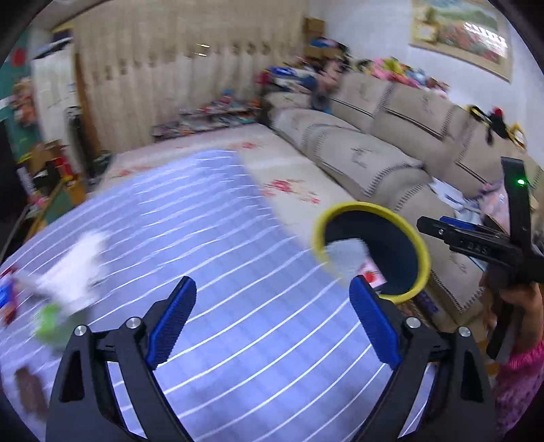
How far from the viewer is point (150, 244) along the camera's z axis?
0.249 metres

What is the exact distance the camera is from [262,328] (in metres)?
0.185

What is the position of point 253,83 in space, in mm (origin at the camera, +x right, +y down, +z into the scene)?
(-216, -1861, 2298)

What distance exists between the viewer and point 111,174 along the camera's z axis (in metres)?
1.512

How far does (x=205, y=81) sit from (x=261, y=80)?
70.3cm

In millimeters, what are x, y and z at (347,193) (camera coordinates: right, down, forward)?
(491, -198, 1257)

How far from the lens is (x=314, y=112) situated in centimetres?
172.3

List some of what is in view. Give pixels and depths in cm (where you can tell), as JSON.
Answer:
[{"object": "grey cloth", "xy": [346, 255], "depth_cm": 40.6}, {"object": "red-blue wrapper", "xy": [8, 299]}, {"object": "counter", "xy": [211, 238], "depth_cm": 26.5}, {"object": "yellow-rimmed bin", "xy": [372, 251], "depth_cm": 44.3}]

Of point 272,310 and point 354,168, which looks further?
point 354,168

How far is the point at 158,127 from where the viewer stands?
81.14 inches

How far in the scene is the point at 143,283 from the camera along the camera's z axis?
206mm

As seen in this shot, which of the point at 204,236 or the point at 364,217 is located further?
the point at 364,217

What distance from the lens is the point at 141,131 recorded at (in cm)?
207.4

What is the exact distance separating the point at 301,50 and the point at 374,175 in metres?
2.346

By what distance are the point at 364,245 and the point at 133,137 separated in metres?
2.771

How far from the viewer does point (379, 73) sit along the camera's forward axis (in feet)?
4.428

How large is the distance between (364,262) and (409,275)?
11.0 cm

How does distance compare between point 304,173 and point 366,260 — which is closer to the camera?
point 366,260
